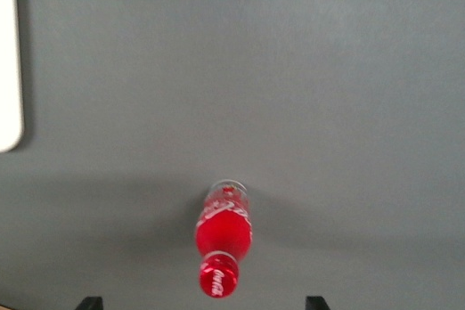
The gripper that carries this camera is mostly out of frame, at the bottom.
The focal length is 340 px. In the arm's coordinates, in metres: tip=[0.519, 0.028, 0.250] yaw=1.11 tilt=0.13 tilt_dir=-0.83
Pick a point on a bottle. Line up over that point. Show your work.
Bottle: at (223, 231)
Where the gripper would land: (225, 175)
Error right in the image ≈ 0.004 m
Error up in the image ≈ -0.016 m
Image right, in the arm's axes = (cos(yaw), sin(yaw)) = (cos(1.11), sin(1.11)) = (0.445, 0.896)
Image up, in the arm's axes = (-sin(yaw), cos(yaw)) = (-0.896, 0.445)
Move = error right × image right + error up × image up = 0.004 × (0.445, 0.896) + (-0.016) × (-0.896, 0.445) = (0.016, -0.004) m
New position = tip + move = (0.519, 0.028) + (0.016, -0.004) = (0.535, 0.024) m
Length of the move = √(0.016² + (-0.004)²) = 0.016 m
Lined up before the move (within 0.02 m)? 0.016 < 0.02, so yes
